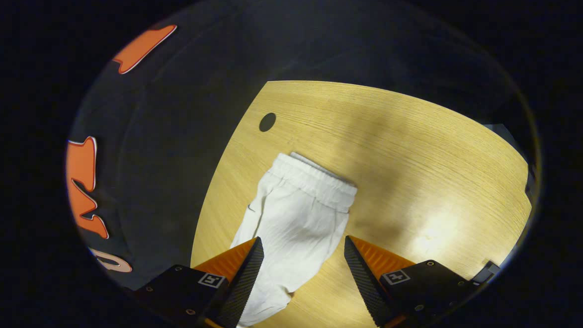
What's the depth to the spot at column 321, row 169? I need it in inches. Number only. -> 9.8
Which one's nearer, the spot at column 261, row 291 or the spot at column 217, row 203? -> spot at column 261, row 291
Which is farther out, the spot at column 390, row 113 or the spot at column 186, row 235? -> spot at column 186, row 235
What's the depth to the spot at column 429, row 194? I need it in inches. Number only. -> 5.7
